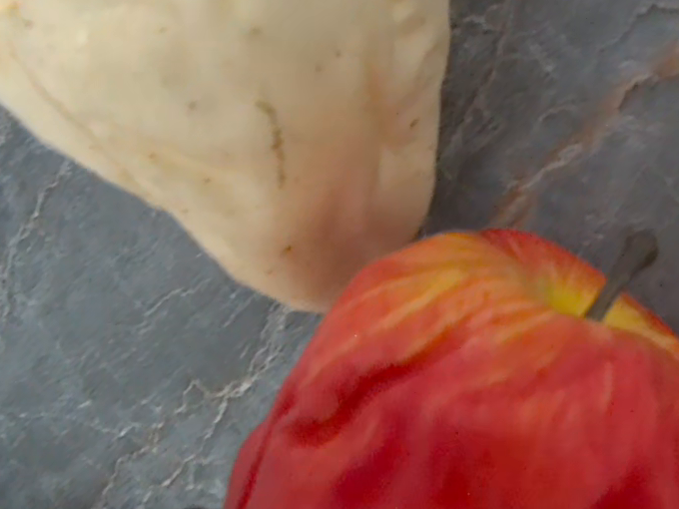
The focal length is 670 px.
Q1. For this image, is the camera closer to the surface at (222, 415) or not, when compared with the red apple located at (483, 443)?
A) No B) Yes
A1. A

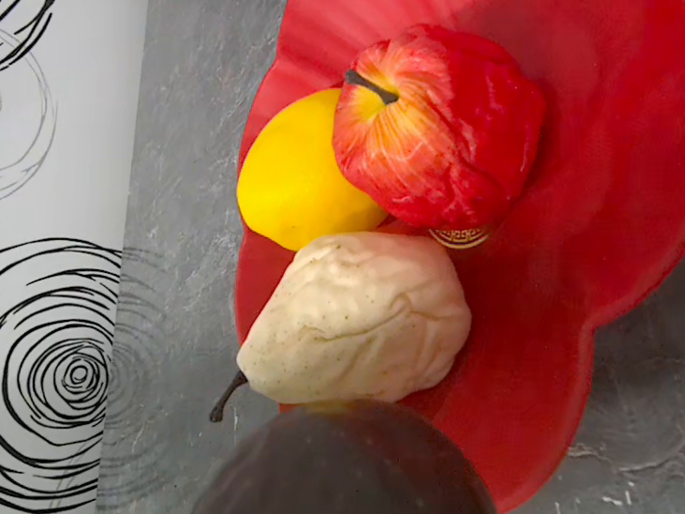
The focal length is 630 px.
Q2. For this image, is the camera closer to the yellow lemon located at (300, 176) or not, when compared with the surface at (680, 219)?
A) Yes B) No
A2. B

